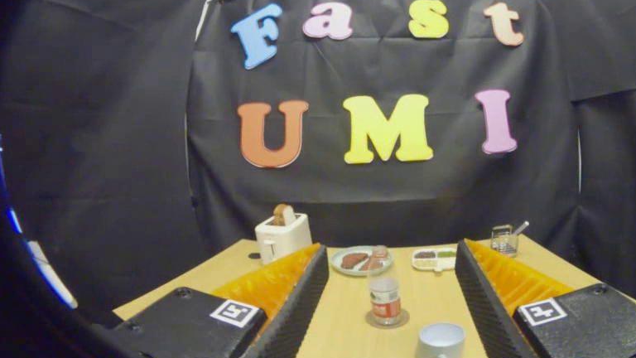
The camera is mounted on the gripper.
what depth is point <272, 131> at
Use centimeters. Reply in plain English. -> The depth at point <272, 131> is 108.7 cm.
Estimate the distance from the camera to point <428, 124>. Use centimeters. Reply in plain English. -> Point <428, 124> is at a depth of 95.0 cm.
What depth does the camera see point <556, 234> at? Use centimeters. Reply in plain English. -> The camera is separated from point <556, 234> by 82.0 cm.
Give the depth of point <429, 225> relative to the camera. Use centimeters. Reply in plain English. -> The distance from the camera to point <429, 225> is 97.4 cm.
